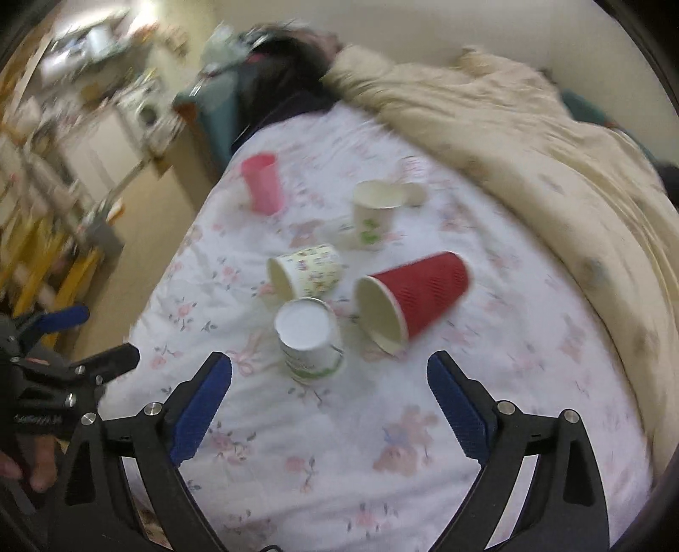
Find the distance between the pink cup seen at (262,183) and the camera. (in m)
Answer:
0.38m
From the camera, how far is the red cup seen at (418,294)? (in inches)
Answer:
9in
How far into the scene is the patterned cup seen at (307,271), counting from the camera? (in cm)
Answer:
28cm
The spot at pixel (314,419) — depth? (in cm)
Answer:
24cm
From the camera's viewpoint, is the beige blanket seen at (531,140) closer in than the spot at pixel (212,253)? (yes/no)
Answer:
no
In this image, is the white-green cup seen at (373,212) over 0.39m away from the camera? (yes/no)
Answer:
no
